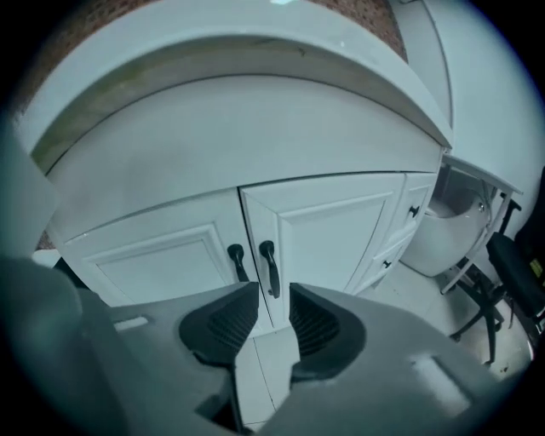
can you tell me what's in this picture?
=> a wide, fisheye view from a gripper shows a white cabinet with two doors, dark handles and a white countertop, with a black chair base and a white table off to the right.
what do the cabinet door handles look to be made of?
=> probably dark-finished metal
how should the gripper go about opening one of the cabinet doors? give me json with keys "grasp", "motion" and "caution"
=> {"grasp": "close the jaws around the middle of the door's dark handle", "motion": "pull gently outward and follow the door's swing", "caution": "don't catch the handle of the door next to it"}
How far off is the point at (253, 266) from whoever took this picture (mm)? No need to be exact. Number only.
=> 168
